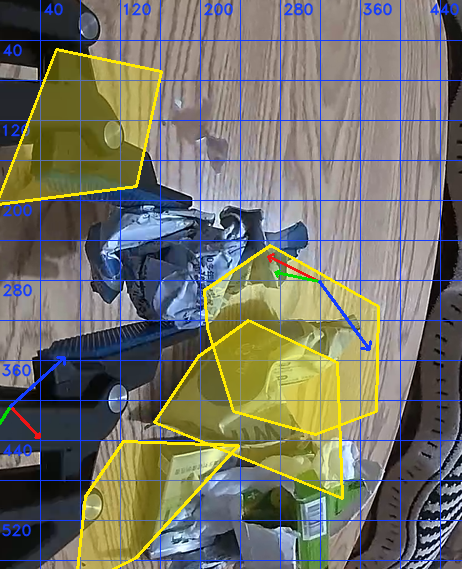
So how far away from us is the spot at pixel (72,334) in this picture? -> approximately 16.3 cm
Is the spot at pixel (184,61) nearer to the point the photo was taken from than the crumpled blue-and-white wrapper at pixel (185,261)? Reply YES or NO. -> NO
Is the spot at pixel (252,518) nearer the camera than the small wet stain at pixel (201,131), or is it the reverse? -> the small wet stain at pixel (201,131)
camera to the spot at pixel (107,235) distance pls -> approximately 10.1 cm
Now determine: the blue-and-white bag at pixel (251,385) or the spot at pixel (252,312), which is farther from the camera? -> the spot at pixel (252,312)
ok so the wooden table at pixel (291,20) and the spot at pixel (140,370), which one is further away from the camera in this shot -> the wooden table at pixel (291,20)
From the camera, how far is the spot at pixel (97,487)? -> approximately 18.4 cm
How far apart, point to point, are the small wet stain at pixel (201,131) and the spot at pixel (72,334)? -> approximately 11.9 cm
